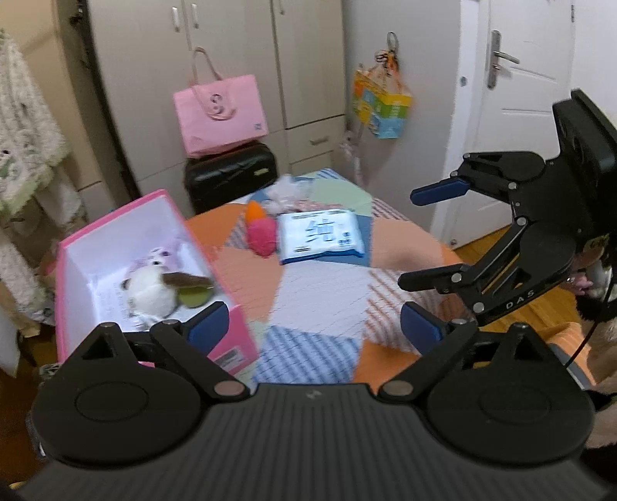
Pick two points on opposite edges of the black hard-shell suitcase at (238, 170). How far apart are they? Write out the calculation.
Physical size ~ 35.3 cm
Opposite edges: (185, 189), (275, 157)
Size in pixels = sqrt((275 - 185)**2 + (189 - 157)**2) = 96 px
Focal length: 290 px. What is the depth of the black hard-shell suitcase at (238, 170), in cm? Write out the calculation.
Depth = focal length * physical size / size in pixels = 290 * 35.3 / 96 = 106.6 cm
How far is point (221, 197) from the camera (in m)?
1.02
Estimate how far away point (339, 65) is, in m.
1.19
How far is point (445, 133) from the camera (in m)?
0.87
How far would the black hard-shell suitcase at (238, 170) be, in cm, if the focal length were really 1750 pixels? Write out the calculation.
Depth = focal length * physical size / size in pixels = 1750 * 35.3 / 96 = 643.5 cm
